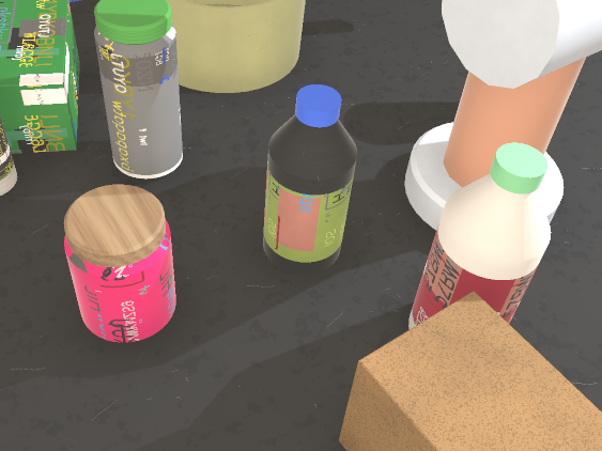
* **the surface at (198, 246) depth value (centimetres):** 57.3
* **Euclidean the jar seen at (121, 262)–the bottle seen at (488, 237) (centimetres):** 22.3
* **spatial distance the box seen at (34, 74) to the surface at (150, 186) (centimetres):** 13.0
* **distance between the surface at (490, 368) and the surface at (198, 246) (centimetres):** 26.3
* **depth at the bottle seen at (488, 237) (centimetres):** 42.5
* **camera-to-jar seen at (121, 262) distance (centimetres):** 44.2
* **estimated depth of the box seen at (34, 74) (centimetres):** 59.0
